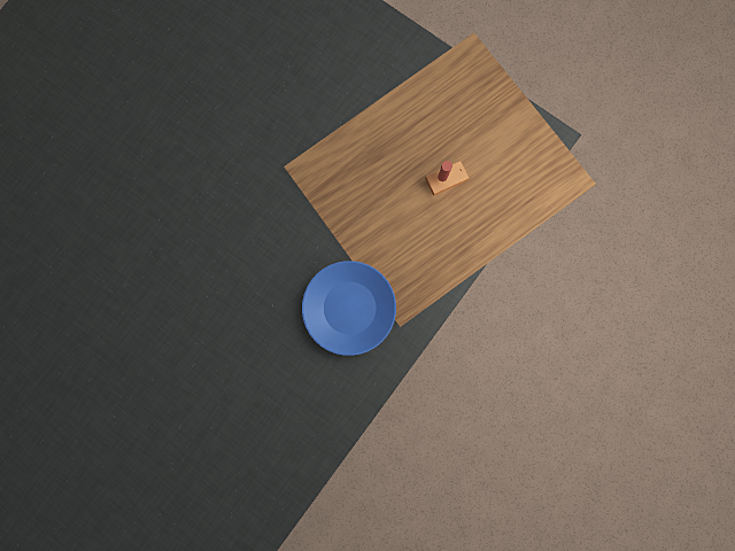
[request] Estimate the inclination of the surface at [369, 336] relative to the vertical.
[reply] ~61 degrees
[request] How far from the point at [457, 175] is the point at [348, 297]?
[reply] ~13.2 inches
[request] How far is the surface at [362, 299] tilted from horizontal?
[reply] ~0 degrees
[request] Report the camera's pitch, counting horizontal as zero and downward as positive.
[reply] ~84 degrees
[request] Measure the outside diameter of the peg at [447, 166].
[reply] ~0.8 inches
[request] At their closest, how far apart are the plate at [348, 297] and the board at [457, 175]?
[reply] ~7.7 inches
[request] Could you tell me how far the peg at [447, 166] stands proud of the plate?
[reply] ~2.6 inches
